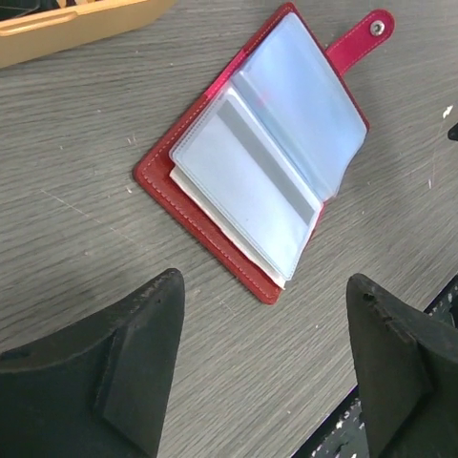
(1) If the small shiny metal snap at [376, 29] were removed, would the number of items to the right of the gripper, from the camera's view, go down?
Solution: yes
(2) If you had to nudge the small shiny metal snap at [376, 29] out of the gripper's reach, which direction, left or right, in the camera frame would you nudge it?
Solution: right
